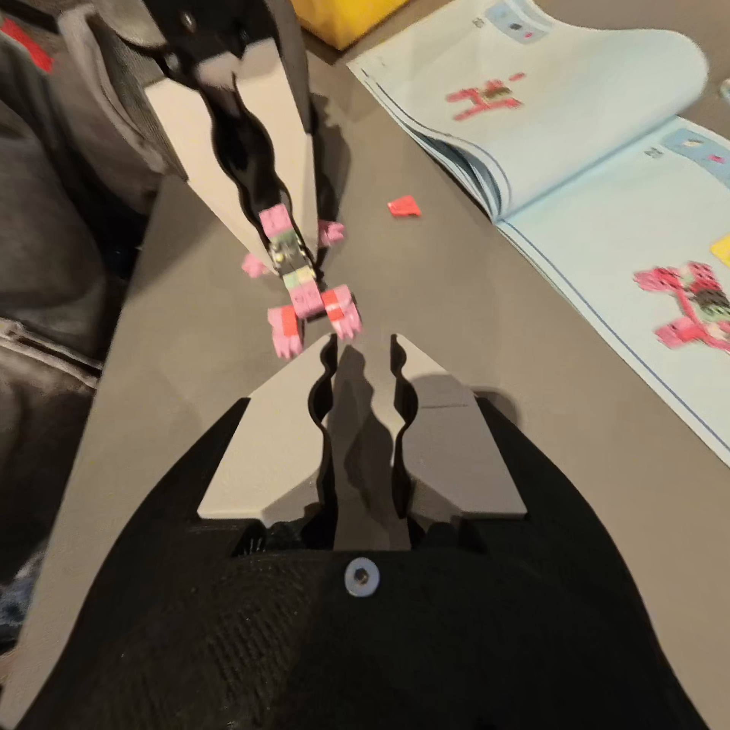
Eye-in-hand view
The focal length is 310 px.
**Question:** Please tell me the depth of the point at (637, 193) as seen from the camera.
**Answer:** Approx. 17 centimetres

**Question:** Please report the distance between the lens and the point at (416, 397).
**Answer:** Approx. 10 centimetres

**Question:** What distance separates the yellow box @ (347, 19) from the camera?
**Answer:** Approx. 24 centimetres

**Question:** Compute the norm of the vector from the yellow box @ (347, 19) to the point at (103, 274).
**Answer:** Approx. 27 centimetres

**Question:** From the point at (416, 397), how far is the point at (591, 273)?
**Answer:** Approx. 14 centimetres

